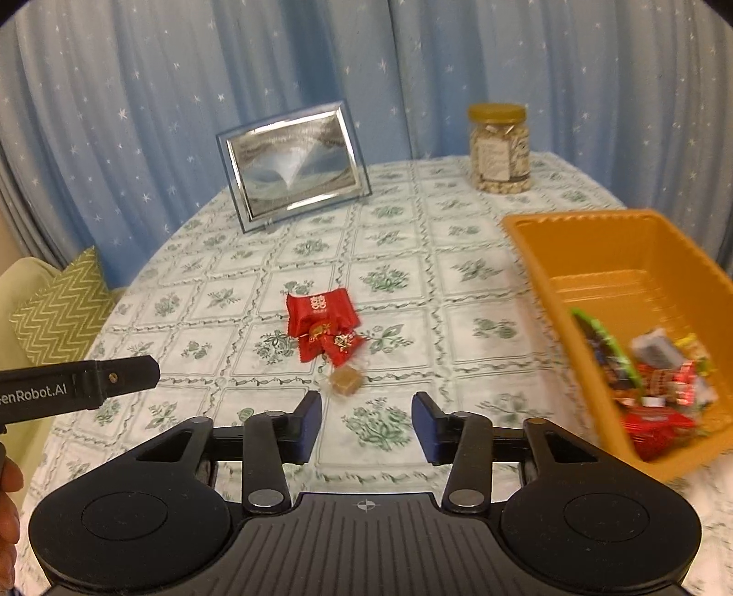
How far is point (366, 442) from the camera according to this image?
0.767 feet

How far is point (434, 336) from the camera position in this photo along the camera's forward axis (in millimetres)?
299

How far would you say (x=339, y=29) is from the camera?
50.4 centimetres

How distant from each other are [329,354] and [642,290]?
0.335 m

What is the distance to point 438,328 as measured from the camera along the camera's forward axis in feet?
0.999

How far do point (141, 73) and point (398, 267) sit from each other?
856mm

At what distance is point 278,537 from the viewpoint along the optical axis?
0.152 feet

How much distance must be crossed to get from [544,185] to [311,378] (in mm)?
488

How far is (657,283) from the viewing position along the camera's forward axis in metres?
0.279

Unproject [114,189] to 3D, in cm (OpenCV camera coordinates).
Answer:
(-81.0, -41.3, 83.0)

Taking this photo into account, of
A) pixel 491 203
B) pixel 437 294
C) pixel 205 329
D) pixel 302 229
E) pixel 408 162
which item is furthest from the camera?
pixel 408 162

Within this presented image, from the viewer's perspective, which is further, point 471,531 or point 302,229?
point 302,229

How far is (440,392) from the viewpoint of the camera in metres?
0.253

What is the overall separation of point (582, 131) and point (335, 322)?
2.770 ft

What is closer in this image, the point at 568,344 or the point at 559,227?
the point at 568,344

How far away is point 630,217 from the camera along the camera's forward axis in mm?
280

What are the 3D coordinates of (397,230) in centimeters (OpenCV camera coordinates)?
(4.3, -11.7, 44.9)

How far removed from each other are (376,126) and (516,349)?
0.593 meters

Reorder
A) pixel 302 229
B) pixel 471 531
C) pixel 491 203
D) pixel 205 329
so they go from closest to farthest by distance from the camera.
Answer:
pixel 471 531 < pixel 205 329 < pixel 491 203 < pixel 302 229

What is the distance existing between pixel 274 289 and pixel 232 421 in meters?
0.179

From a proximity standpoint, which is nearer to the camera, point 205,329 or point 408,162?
point 205,329

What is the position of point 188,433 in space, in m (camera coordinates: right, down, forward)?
(-0.046, 0.030, 0.078)

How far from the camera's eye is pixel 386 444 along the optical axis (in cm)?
22.9
